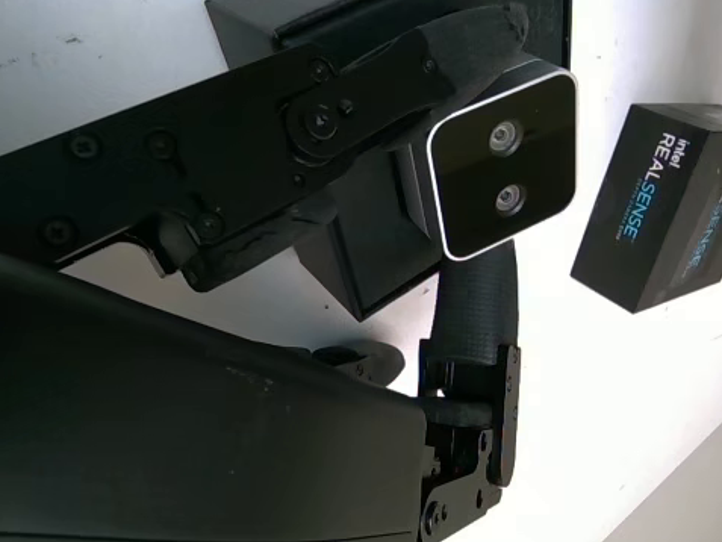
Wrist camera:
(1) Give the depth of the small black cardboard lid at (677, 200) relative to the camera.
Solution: 249 millimeters
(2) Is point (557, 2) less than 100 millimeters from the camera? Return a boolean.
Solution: false
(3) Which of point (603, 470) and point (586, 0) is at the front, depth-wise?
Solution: point (586, 0)
